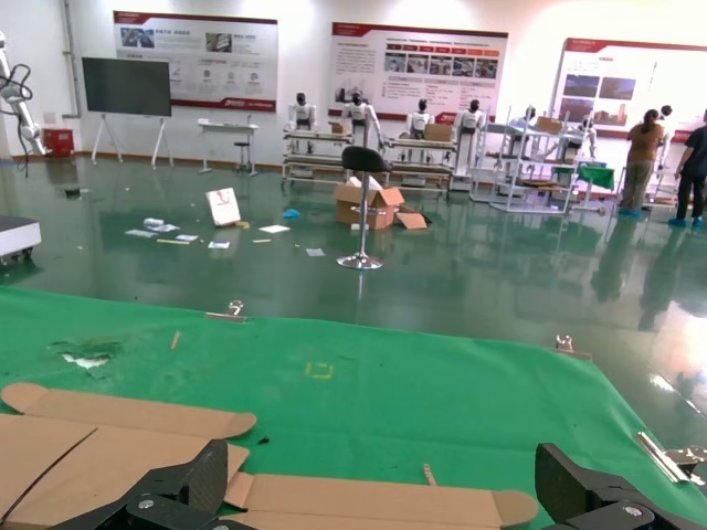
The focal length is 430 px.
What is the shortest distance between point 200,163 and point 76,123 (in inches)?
63.26

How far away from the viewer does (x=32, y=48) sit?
197.46 inches

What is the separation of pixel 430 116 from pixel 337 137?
43.37 inches

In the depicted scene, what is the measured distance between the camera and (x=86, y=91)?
528.9 cm

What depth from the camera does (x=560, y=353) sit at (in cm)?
72.1

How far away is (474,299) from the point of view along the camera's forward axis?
276.6 cm

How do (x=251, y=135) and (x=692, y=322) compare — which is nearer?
(x=692, y=322)

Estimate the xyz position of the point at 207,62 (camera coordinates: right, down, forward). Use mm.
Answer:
(-1748, -2418, 5049)

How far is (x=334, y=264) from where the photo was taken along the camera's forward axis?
126.41 inches

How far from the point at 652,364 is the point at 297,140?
14.067 feet

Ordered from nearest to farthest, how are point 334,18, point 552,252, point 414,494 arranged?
point 414,494
point 552,252
point 334,18

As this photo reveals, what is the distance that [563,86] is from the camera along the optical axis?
4.58 metres

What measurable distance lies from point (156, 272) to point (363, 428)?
8.884 feet

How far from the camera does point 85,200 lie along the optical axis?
433.6 cm

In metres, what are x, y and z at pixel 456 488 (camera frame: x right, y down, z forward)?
(0.103, 0.226, 0.439)

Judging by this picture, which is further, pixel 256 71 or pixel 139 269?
pixel 256 71

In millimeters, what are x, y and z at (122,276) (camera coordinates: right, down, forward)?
(-1510, 56, 2779)

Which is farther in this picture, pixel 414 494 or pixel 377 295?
pixel 377 295

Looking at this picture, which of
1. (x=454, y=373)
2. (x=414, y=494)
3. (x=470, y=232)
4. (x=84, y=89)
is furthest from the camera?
(x=84, y=89)

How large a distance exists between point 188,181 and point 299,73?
1.84 meters

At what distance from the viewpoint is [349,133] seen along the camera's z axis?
5.06 metres

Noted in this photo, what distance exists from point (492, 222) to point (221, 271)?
9.146 feet

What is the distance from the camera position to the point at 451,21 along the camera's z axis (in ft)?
15.18
